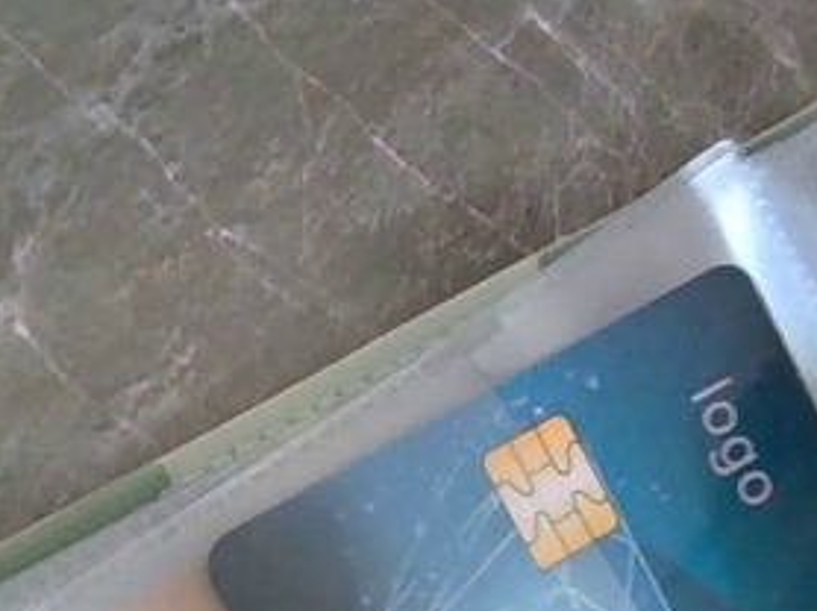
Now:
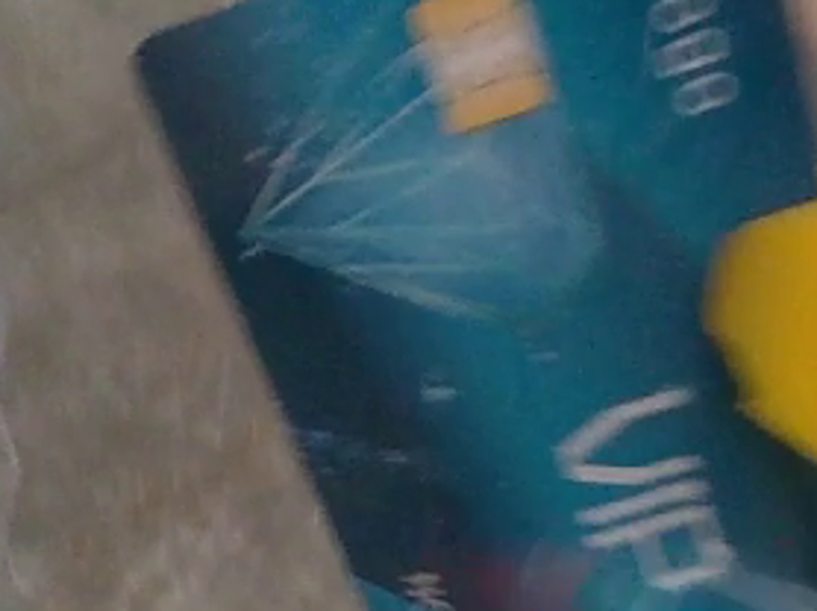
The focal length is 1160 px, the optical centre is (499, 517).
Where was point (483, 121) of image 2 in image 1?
moved
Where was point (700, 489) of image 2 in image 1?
moved
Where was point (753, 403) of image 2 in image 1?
moved
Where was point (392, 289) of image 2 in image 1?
moved
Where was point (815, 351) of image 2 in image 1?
moved
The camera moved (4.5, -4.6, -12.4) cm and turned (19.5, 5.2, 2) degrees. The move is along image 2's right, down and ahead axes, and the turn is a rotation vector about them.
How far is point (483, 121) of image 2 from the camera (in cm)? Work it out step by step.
In image 1: it moved, so can't triangulate
Depth ~ 9.8 cm
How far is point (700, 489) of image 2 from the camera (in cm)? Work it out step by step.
In image 1: it moved, so can't triangulate
Depth ~ 11.0 cm
